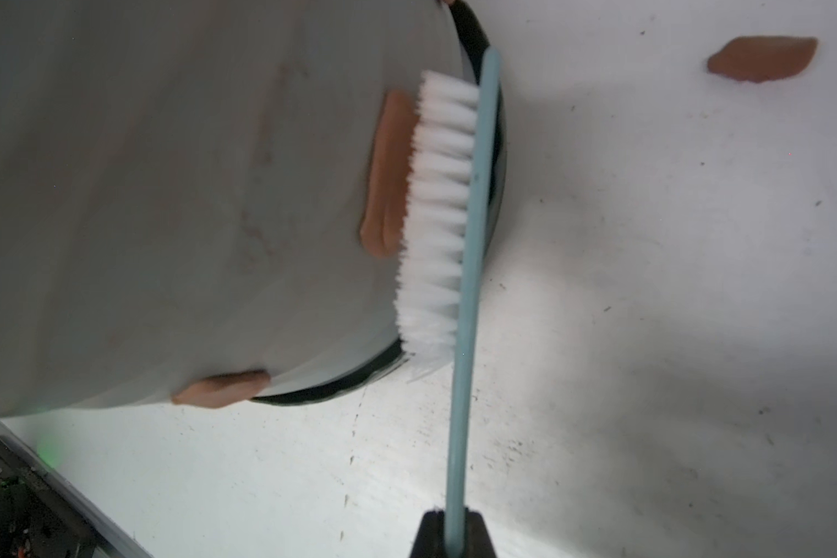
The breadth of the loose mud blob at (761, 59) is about 0.6 in.
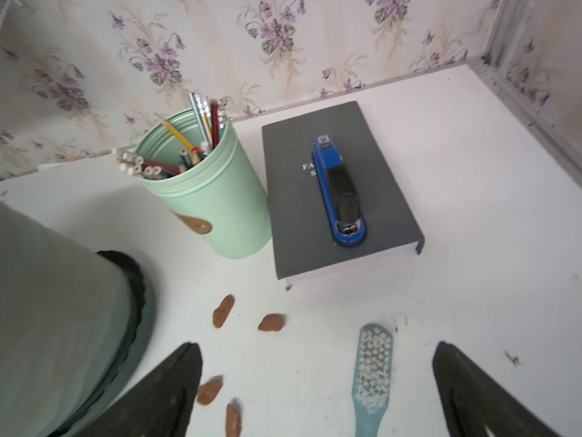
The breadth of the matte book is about 6.7 in.
